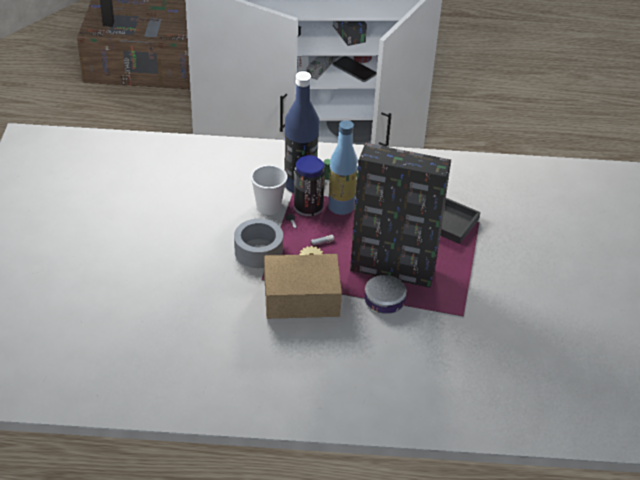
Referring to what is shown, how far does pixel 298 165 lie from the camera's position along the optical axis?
96.01 inches

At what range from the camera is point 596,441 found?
209.3cm

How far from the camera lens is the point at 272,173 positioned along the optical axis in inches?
98.91

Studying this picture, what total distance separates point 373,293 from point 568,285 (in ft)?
1.406

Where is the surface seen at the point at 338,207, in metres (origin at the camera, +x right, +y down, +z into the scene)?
(0.041, -0.073, 2.508)

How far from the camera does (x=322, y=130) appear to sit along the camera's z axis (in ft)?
13.607

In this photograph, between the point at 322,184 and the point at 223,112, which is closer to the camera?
the point at 322,184

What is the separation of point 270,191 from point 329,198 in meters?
0.143

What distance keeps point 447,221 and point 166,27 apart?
6.833 ft

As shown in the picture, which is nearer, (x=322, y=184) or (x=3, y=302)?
(x=3, y=302)

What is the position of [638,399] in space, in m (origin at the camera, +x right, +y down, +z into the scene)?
(0.616, 0.308, 2.169)

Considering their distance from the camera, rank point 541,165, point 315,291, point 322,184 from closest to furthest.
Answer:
point 315,291 → point 322,184 → point 541,165

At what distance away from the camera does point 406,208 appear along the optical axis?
2232 mm

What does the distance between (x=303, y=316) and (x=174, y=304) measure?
0.268 m

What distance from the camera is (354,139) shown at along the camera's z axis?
161.16 inches

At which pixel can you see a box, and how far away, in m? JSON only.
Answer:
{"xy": [302, 286], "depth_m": 2.258}

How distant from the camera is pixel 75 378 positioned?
7.086ft

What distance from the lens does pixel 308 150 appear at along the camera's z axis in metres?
2.482
